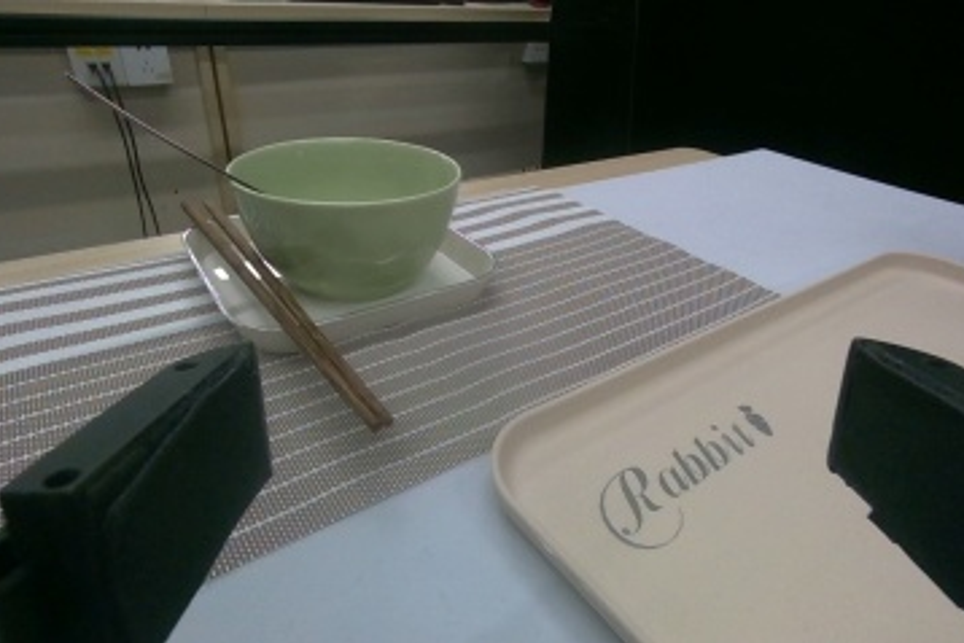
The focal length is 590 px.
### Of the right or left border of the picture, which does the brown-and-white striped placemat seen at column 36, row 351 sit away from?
Right.

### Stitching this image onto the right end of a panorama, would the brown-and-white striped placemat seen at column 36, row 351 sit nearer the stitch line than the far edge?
Yes.

